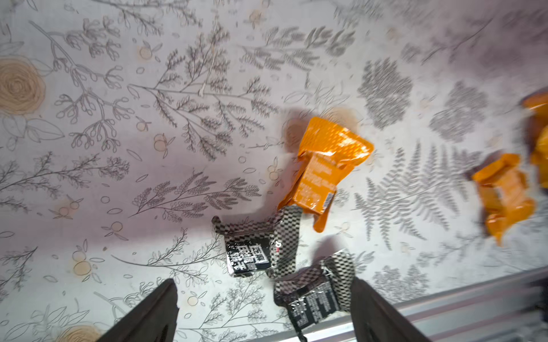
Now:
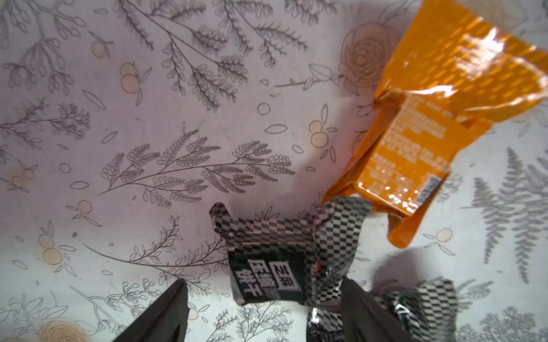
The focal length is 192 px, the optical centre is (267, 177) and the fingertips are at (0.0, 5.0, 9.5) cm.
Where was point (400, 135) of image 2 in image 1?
[311, 173]
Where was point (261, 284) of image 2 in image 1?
[245, 261]
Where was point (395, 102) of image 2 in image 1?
[308, 157]
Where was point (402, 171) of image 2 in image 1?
[315, 191]
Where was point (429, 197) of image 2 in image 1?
[329, 203]
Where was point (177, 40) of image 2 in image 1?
[191, 123]
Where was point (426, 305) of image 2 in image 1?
[337, 265]
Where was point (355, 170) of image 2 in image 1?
[292, 191]
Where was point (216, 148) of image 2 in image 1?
[214, 182]
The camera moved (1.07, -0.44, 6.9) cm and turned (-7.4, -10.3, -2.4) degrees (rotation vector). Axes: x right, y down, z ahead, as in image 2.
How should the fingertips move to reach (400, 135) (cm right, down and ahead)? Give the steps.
Match in image 1: (311, 173)
Lens distortion: small
Without the rotation = (311, 173) rotated by (7.4, 10.3, 2.4) degrees = (351, 150)
Parallax in x = 351 − 400 = -49 px
Pixels from centre = 351 − 267 = 84 px
Depth = (focal length × move right − pixels from centre × move ahead) ÷ parallax = (192 × 1.07 − 84 × 6.9) ÷ (-49) = (205.44 − 579.6) ÷ (-49) = -374.16 ÷ (-49) = 7.6 cm
Right of the camera = (x − centre x) × depth ÷ focal length = (400 − 267) × 7.6 ÷ 192 = 5.3 cm
Down from the camera = (y − centre y) × depth ÷ focal length = (135 − 177) × 7.6 ÷ 192 = -1.7 cm
From the fingertips = (right, down, depth) − fingertips = (5.3, -1.7, 7.6) − (0.0, 5.0, 9.5) = (5.3, -6.7, -1.9) cm
Between the fingers? no
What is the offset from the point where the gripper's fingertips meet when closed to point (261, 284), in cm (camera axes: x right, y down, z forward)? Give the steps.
Match in image 1: (245, 261)
Lens distortion: small
Without the rotation = (245, 261) rotated by (7.4, 10.3, 2.4) degrees = (277, 232)
Parallax in y = 232 − 284 = -52 px
Pixels from centre = 232 − 177 = 55 px
Depth = (focal length × move down − pixels from centre × move ahead) ÷ parallax = (192 × (-0.44) − 55 × 6.9) ÷ (-52) = (-84.48 − 379.5) ÷ (-52) = -463.98 ÷ (-52) = 8.9 cm
Right of the camera ≈ -0.3 cm
Down from the camera ≈ 4.6 cm
From the fingertips = (right, down, depth) − fingertips = (-0.3, 4.6, 8.9) − (0.0, 5.0, 9.5) = (-0.3, -0.4, -0.6) cm
Between the fingers? yes
